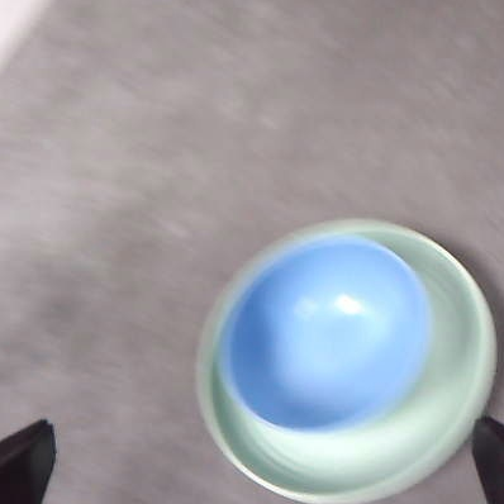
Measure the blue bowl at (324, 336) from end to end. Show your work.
Real span ≈ 14.0 cm
Endpoints: (222, 332), (429, 332)
Apparent span = 429 - 222 = 207 px
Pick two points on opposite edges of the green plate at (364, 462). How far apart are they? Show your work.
Real span ≈ 20.0 cm
Endpoints: (240, 469), (452, 257)
Apparent span = √((452 - 240)² + (469 - 257)²) = 300 px
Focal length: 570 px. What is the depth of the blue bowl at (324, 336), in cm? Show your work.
Depth = focal length × real span / apparent span = 570 × 14.0 / 207 = 38.6 cm
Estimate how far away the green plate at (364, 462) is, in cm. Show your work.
Depth = focal length × real span / apparent span = 570 × 20.0 / 300 = 38.0 cm
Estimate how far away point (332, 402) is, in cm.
39.0
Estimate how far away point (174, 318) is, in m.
0.490
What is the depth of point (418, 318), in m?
0.366
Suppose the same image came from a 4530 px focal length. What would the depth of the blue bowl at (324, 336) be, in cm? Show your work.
Depth = focal length × real span / apparent span = 4530 × 14.0 / 207 = 306.4 cm
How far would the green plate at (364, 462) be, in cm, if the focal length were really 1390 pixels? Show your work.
Depth = focal length × real span / apparent span = 1390 × 20.0 / 300 = 92.7 cm
